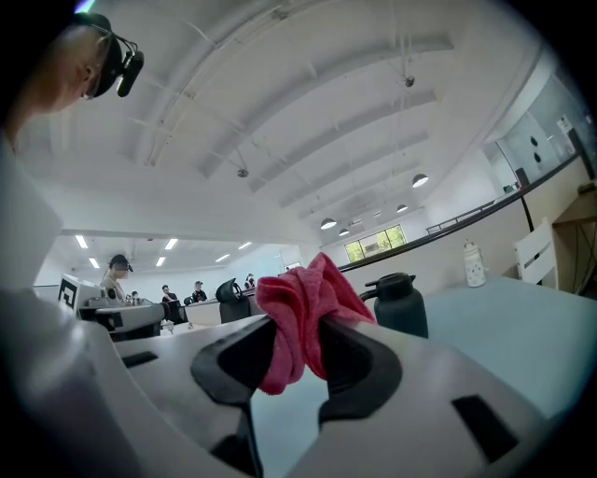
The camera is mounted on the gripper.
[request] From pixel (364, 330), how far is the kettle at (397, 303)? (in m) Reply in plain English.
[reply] The vector from pixel (364, 330) to the kettle at (397, 303) has a length of 0.31 meters.
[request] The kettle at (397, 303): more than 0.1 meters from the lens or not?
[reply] yes
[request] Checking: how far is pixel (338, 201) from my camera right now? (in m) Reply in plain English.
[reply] Pixel (338, 201) lies at roughly 5.32 meters from the camera.
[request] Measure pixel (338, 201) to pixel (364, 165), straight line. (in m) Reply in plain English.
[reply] The actual distance between pixel (338, 201) and pixel (364, 165) is close to 1.79 meters.
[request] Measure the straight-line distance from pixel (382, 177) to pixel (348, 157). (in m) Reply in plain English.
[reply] The distance separating pixel (382, 177) and pixel (348, 157) is roughly 1.93 meters.
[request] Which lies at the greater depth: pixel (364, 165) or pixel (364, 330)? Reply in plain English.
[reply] Measured from the camera, the farther of pixel (364, 165) and pixel (364, 330) is pixel (364, 165).
